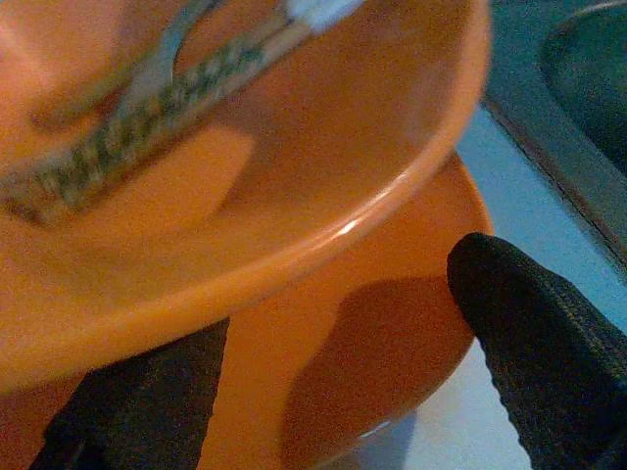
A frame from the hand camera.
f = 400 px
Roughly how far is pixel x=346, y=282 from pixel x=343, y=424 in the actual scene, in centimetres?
3.6

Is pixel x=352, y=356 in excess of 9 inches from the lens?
No.

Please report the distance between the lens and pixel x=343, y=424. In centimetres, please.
8.6

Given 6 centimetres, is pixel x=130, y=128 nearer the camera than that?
No.

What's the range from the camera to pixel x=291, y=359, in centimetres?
9.6

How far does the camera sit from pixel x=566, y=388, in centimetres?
6.1

